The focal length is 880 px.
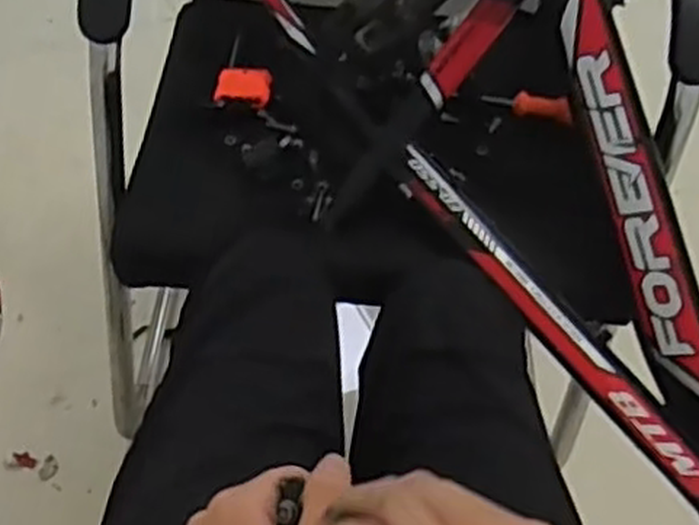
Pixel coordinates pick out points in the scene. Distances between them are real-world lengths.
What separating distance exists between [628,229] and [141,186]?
434mm

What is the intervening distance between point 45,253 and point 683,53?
3.084 feet

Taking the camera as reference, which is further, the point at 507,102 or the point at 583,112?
the point at 507,102

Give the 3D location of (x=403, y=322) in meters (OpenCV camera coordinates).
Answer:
(0.040, 0.047, 0.692)

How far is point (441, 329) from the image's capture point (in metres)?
0.655

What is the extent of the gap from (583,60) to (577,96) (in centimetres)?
2.9

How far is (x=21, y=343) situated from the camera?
123.1cm

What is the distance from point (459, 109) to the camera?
3.020ft

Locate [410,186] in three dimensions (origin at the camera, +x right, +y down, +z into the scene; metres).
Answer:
(0.052, -0.065, 0.800)

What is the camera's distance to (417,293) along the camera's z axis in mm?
698

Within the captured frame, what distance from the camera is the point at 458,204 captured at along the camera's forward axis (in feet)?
2.616

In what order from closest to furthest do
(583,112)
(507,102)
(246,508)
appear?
(246,508) < (583,112) < (507,102)

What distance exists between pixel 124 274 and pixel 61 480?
1.387 ft

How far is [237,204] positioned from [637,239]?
354mm

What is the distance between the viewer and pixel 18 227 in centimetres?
136.1

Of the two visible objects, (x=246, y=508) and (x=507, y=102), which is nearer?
(x=246, y=508)

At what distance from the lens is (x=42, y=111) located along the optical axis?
154.9 centimetres

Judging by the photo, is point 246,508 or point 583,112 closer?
point 246,508

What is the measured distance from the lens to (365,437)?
25.74 inches

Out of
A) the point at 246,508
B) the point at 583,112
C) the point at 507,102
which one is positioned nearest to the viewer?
the point at 246,508

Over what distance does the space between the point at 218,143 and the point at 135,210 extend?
11.0 centimetres

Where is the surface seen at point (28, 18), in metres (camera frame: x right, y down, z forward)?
(-0.629, -0.477, 1.709)

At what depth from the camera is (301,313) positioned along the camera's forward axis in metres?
0.636
